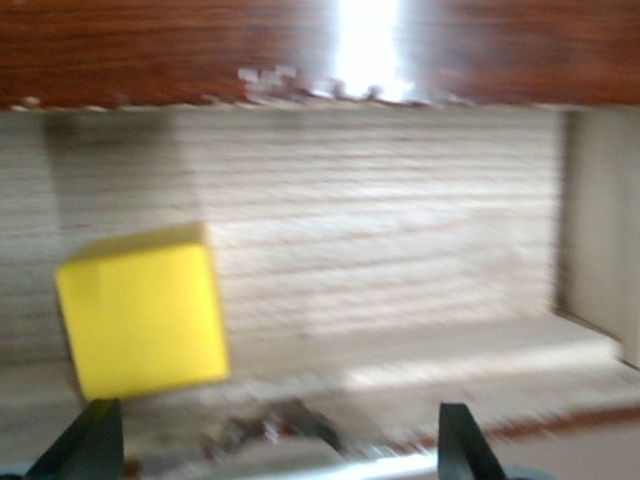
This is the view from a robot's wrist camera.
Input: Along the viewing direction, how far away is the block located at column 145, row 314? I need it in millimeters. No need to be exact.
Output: 180 millimetres, roughly.
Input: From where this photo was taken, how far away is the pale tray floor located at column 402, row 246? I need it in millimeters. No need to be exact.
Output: 247 millimetres.
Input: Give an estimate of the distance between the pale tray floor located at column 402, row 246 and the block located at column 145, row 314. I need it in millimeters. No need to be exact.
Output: The distance is about 119 millimetres.
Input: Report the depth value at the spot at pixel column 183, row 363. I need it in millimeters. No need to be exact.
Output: It's roughly 185 millimetres from the lens.
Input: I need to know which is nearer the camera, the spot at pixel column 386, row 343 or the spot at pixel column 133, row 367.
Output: The spot at pixel column 133, row 367 sits closer.
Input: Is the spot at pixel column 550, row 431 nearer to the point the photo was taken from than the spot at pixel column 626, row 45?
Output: No
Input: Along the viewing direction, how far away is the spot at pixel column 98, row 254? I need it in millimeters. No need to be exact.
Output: Its depth is about 186 millimetres.
